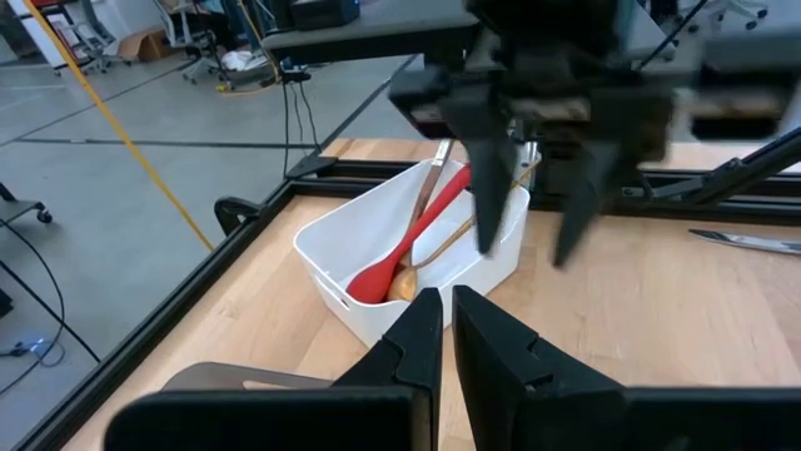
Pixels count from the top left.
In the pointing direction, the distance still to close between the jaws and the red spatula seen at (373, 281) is 24 centimeters.
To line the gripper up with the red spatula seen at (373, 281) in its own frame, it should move 4 centimeters left and 12 centimeters down.
